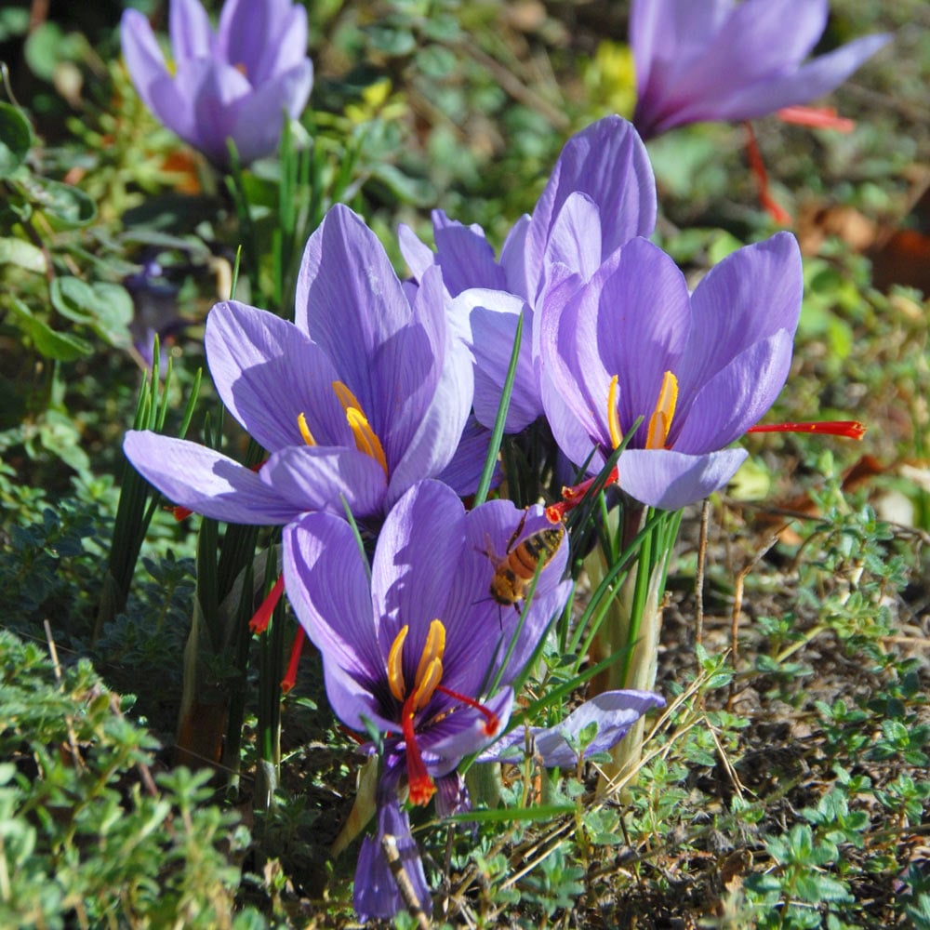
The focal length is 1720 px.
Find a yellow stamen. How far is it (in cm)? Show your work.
Location: (360, 425)
Edge pixels: (336, 381), (386, 473)
Apparent size = √((386 - 336)² + (473 - 381)²) = 105 px
Actual size ≈ 1.5 cm
Distance = focal length × actual size / apparent size = 1720 × 1.5 / 105 = 24.6 cm
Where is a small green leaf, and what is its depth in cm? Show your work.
Location: (48, 336)
Edge pixels: (9, 306), (80, 357)
Apparent size = √((80 - 9)² + (357 - 306)²) = 87 px
Actual size ≈ 1.7 cm
Distance = focal length × actual size / apparent size = 1720 × 1.7 / 87 = 33.6 cm
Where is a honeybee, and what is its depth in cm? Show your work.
Location: (522, 563)
Edge pixels: (493, 599), (558, 524)
Apparent size = √((558 - 493)² + (599 - 524)²) = 99 px
Actual size ≈ 1.3 cm
Distance = focal length × actual size / apparent size = 1720 × 1.3 / 99 = 22.6 cm
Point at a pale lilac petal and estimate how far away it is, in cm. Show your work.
Location: (632, 332)
Edge pixels: (608, 434), (651, 243)
Apparent size = √((651 - 608)² + (434 - 243)²) = 196 px
Actual size ≈ 2.8 cm
Distance = focal length × actual size / apparent size = 1720 × 2.8 / 196 = 24.6 cm
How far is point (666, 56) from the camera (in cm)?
35.9
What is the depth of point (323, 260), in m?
0.253
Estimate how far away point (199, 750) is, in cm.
26.3
